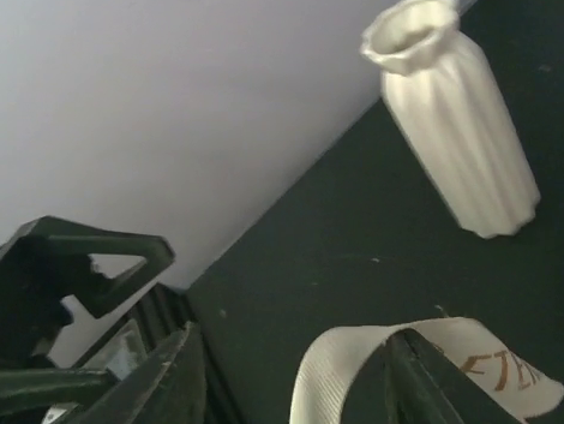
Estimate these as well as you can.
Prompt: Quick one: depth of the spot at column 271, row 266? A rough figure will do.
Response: 62 centimetres

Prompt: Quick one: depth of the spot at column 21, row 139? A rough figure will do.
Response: 56 centimetres

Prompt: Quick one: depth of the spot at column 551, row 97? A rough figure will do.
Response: 52 centimetres

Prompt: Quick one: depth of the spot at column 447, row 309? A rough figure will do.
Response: 45 centimetres

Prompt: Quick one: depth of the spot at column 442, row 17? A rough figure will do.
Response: 33 centimetres

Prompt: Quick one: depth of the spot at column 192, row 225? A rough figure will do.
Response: 72 centimetres

